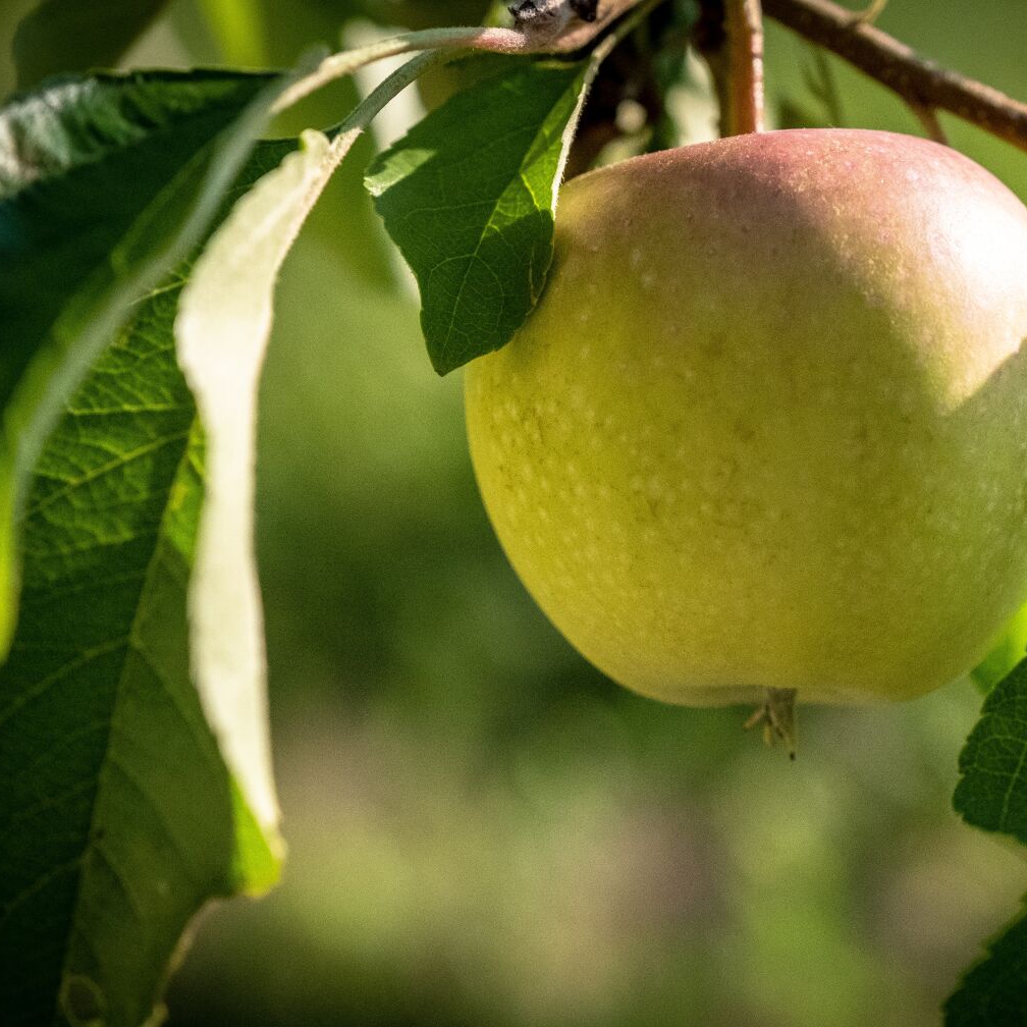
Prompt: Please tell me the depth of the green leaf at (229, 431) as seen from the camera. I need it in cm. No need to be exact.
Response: 21

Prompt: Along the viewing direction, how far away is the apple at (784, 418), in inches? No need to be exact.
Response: 10

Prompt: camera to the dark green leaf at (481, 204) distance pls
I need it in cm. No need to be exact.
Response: 27

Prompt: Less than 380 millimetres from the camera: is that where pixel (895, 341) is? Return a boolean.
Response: true

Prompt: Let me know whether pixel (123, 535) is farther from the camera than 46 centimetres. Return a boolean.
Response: false

